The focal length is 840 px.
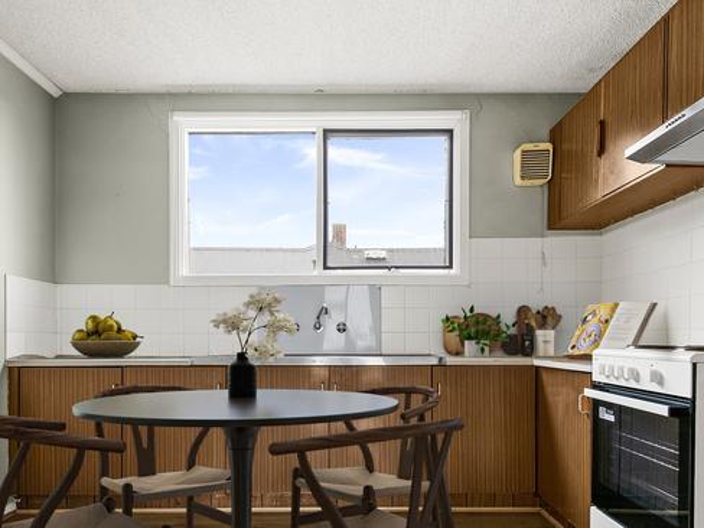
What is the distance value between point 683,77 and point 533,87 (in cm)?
203

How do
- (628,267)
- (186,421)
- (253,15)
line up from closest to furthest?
(186,421) → (253,15) → (628,267)

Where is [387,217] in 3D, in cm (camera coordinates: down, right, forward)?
(-30, 22, 527)

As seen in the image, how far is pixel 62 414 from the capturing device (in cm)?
450

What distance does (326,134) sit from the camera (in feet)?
17.1

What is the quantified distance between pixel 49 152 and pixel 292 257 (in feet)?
5.20

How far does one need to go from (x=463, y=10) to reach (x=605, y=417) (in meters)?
1.89

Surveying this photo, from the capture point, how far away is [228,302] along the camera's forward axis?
16.6ft

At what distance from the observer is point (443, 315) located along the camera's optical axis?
5.05m

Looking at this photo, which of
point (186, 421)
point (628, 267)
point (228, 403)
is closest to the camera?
point (186, 421)

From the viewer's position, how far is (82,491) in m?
4.47

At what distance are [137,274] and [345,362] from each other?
1499 mm

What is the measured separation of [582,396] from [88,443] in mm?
2215

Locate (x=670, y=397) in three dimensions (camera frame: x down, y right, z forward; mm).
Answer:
(420, 1002, 2603)

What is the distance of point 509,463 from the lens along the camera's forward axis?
175 inches

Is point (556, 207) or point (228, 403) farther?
point (556, 207)

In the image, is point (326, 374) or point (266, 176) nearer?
point (326, 374)

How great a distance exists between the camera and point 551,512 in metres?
4.23

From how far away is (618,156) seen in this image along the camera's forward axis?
3685 millimetres

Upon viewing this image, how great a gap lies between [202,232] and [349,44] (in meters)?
1.67

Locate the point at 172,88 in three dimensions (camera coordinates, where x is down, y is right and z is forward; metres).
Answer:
(-1.05, -1.08, 5.06)

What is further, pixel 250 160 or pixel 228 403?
pixel 250 160

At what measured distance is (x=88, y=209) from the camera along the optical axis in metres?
5.16
